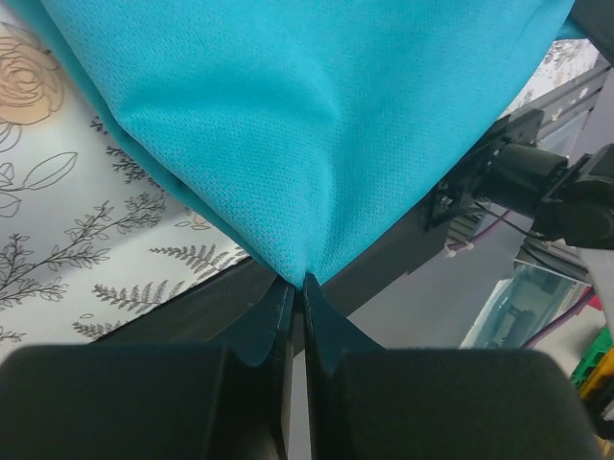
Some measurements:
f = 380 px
Input: How much greater is the camera distance to the spot at pixel 546,175 than to the spot at pixel 244,333? Reply in plain English.
Output: The distance from the camera to the spot at pixel 546,175 exceeds that to the spot at pixel 244,333 by 24.1 cm.
Input: From the camera, how far is the spot at pixel 67,96? Reply in plain English.
Output: The camera is separated from the spot at pixel 67,96 by 12.7 cm.
Input: Distance of the spot at pixel 415,156 from camera < 8.6 cm? Answer yes or no.
Output: no
Input: Estimate how far from the lens the spot at pixel 181,199 is. Reply in plain English.
Output: In this image, the depth of the spot at pixel 181,199 is roughly 14.1 cm.
Input: Find the distance between the spot at pixel 404,172 and the camera. Reply in plain English.
Output: From where the picture was taken, the spot at pixel 404,172 is about 15.9 cm away.
Input: Range to the spot at pixel 35,287? Reply in plain English.
Output: The range from the camera to the spot at pixel 35,287 is 14.9 cm.
